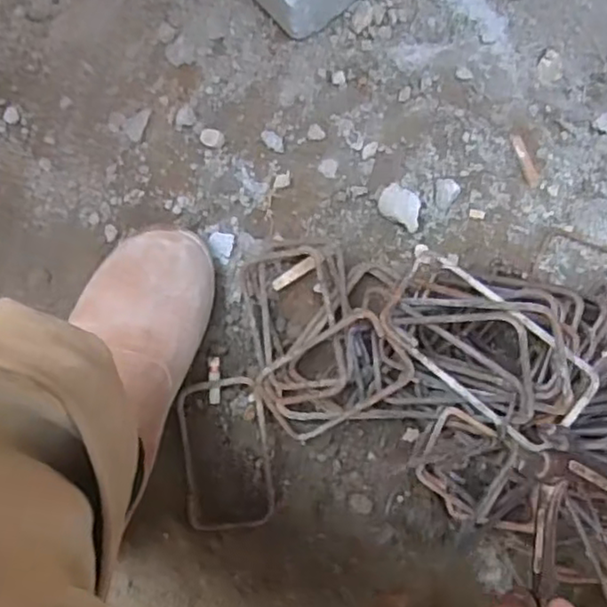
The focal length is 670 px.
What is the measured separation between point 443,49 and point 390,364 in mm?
271

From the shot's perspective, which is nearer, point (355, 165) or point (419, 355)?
point (419, 355)

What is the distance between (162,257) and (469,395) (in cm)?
24.3

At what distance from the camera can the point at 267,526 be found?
1.827 ft

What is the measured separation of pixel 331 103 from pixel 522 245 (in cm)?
20.1

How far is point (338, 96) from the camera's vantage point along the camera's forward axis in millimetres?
564

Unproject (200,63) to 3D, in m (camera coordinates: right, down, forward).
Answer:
(-0.086, -0.201, 0.555)

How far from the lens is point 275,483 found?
1.781 feet

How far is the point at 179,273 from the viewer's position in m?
0.499

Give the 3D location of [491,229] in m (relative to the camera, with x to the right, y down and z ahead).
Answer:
(0.159, -0.062, 0.563)

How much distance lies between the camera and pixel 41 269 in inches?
21.26

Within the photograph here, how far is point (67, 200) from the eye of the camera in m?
0.541

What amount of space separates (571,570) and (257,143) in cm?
43.3

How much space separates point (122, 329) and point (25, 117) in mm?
203

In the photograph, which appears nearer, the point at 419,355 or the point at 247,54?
the point at 419,355

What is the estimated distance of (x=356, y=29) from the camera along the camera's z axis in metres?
0.563

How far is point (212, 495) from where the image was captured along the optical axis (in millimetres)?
546

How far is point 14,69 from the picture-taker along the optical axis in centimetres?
55.0

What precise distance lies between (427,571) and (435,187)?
0.320 m

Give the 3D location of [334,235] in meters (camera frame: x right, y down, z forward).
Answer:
(0.026, -0.058, 0.560)

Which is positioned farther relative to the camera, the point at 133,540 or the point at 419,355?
the point at 133,540
